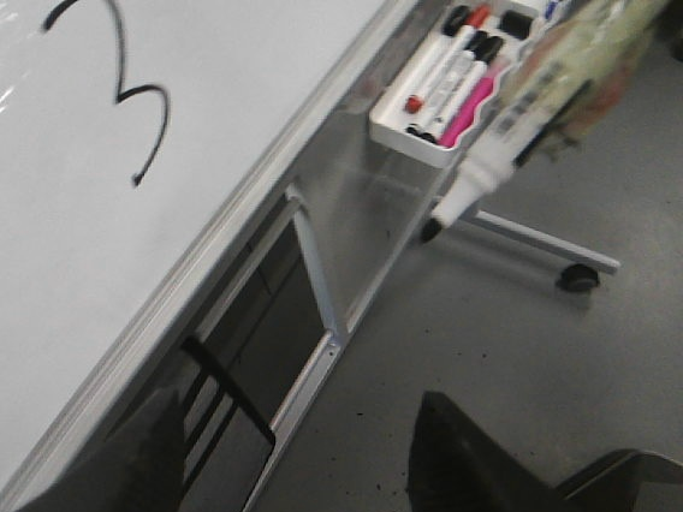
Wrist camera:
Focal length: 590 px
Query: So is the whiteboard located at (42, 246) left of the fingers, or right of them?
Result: left
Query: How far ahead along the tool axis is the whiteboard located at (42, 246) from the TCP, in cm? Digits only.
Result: 16.2
